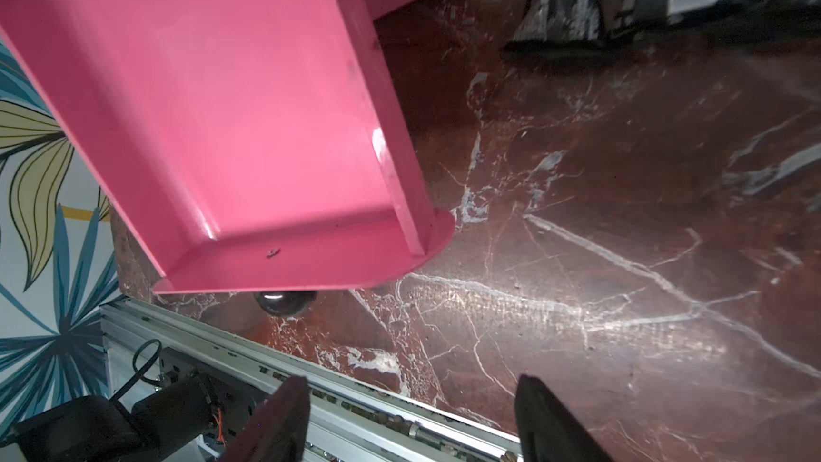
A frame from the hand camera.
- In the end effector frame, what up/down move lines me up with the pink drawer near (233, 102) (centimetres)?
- 6.3 centimetres up
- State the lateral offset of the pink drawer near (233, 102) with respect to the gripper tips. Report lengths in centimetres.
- 8.3 centimetres to the left
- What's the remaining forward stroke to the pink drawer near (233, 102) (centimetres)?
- approx. 9.0 centimetres
